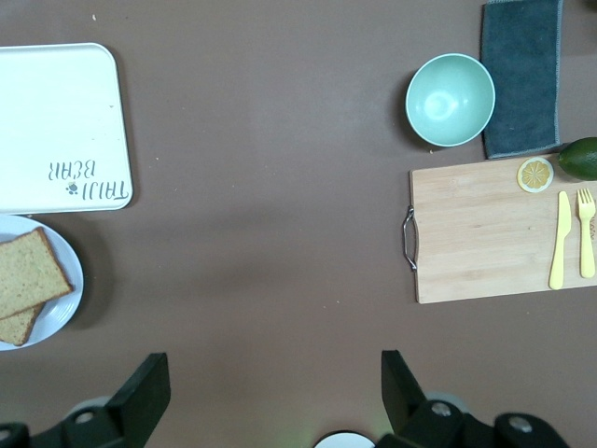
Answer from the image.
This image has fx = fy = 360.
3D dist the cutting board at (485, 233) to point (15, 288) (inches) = 31
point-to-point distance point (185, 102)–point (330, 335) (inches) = 19
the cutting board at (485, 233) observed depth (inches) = 24
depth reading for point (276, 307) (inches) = 26
